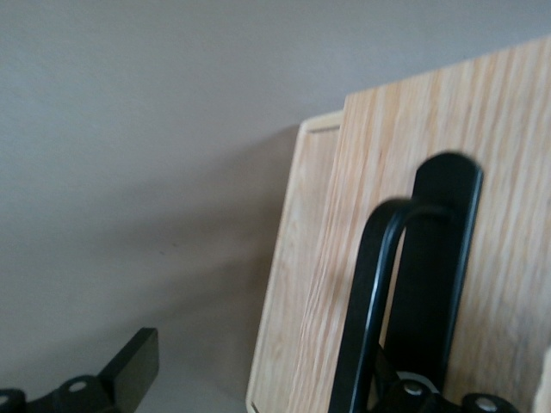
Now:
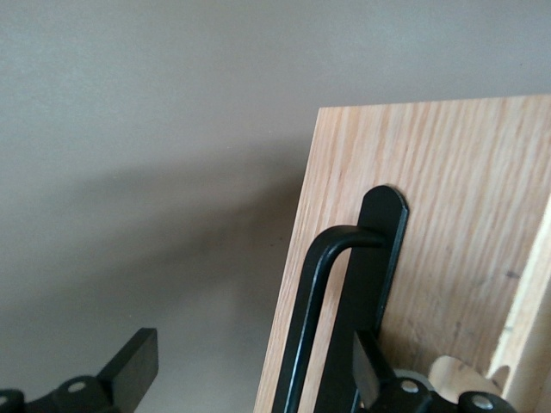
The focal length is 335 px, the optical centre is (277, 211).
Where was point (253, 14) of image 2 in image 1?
out of view
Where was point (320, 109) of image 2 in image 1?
moved
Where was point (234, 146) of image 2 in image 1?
[103, 130]
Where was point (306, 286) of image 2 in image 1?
moved
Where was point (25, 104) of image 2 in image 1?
out of view
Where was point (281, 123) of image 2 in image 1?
[167, 105]
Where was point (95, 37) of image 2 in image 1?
out of view
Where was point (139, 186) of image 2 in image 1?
out of view
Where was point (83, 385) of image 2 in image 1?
on the gripper
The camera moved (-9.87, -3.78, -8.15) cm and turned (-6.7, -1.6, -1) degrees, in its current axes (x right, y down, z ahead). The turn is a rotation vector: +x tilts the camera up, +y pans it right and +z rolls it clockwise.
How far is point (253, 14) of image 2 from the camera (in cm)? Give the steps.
Same point in image 1: out of view, so can't triangulate
Depth ≈ 35.0 cm
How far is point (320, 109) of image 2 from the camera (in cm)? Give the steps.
Same point in image 1: it moved, so can't triangulate
Depth ≈ 22.4 cm
